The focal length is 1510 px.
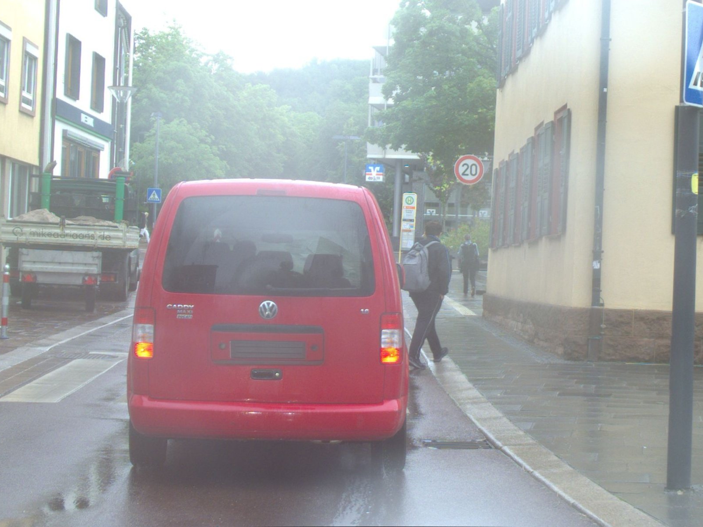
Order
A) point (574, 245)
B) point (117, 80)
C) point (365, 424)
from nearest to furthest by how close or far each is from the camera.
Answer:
point (365, 424)
point (574, 245)
point (117, 80)

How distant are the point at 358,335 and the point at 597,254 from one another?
9808 millimetres

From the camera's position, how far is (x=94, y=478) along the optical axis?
8704 mm

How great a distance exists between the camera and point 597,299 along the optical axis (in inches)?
706

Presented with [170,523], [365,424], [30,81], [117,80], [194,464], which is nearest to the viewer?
[170,523]

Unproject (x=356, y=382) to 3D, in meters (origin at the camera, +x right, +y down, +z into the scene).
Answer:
(0.03, 0.68, 8.61)

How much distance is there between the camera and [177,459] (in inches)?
335

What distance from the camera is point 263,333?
337 inches

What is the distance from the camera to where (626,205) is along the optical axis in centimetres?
1799

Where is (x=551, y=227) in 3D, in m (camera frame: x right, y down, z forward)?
(2.86, -0.51, 21.44)

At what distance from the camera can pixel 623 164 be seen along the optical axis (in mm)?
17955

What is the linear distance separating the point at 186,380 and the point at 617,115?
34.3ft

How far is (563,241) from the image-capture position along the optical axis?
2017cm

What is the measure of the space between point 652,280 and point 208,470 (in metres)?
10.4

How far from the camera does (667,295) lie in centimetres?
1802

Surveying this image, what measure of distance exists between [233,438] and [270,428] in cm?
22

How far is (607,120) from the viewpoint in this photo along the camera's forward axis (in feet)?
59.0

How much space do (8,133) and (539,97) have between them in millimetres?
17144

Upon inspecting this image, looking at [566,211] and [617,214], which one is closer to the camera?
[617,214]

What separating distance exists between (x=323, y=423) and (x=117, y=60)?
138 feet

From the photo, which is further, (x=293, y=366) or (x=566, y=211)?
(x=566, y=211)

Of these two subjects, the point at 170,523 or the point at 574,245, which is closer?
the point at 170,523

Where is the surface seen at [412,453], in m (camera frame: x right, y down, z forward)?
(0.35, 1.09, 8.69)
